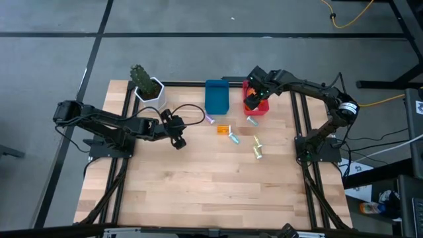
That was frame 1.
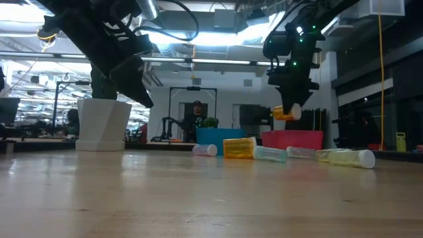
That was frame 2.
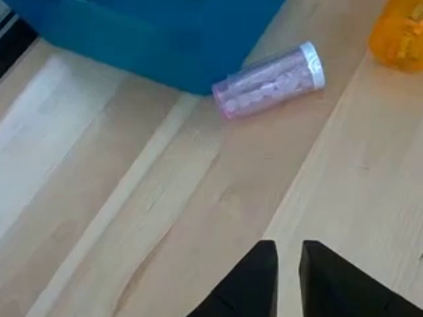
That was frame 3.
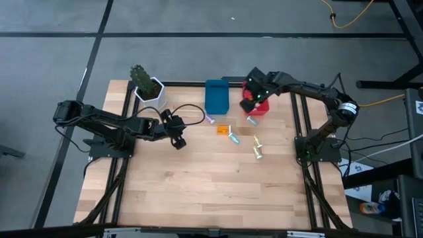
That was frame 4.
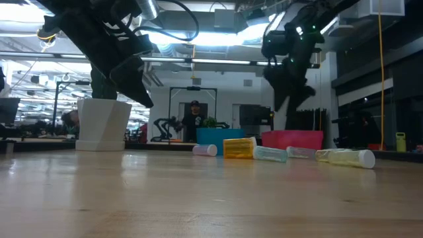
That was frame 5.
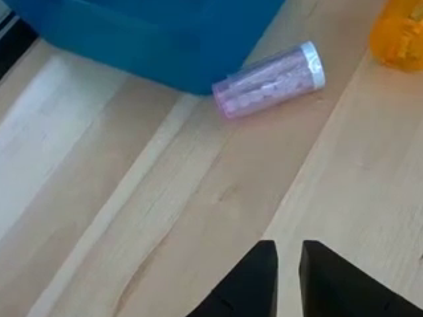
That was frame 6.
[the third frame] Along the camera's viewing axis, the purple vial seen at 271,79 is 24.4 cm out.
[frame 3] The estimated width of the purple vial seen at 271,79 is 2.4 cm.
